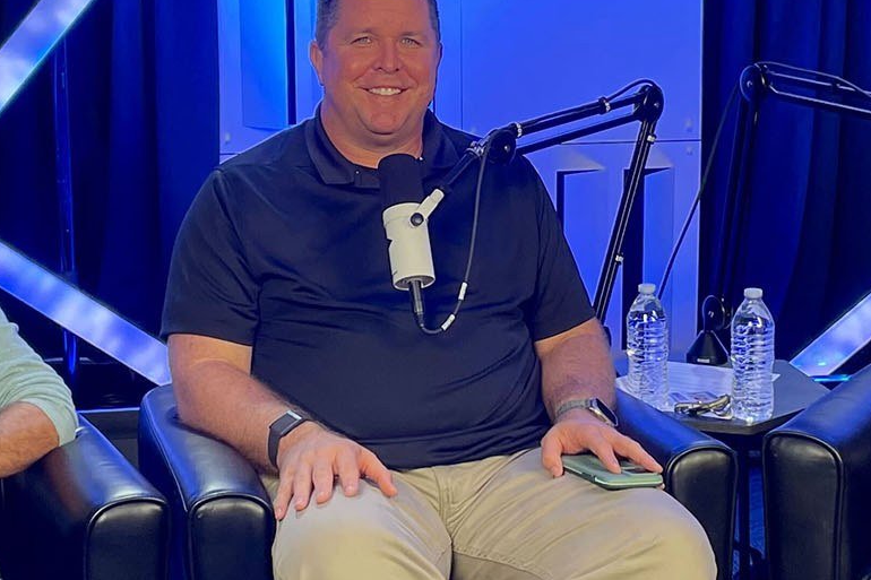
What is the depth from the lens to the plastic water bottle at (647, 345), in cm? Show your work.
Edge pixels: (647, 283), (647, 403)
Actual size parallel to the image plane ≈ 21.7 cm
Apparent size = 403 - 283 = 120 px
Focal length ≈ 1610 px
Distance = focal length * actual size / apparent size = 1610 * 21.7 / 120 = 291.1 cm
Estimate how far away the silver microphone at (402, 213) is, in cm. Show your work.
Edge pixels: (395, 153), (408, 290)
Actual size parallel to the image plane ≈ 18.5 cm
Apparent size = sqrt((408 - 395)^2 + (290 - 153)^2) = 138 px
Distance = focal length * actual size / apparent size = 1610 * 18.5 / 138 = 215.8 cm
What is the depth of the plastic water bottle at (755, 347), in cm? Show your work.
Edge pixels: (752, 287), (752, 424)
Actual size parallel to the image plane ≈ 23.4 cm
Apparent size = 424 - 287 = 137 px
Distance = focal length * actual size / apparent size = 1610 * 23.4 / 137 = 275.0 cm
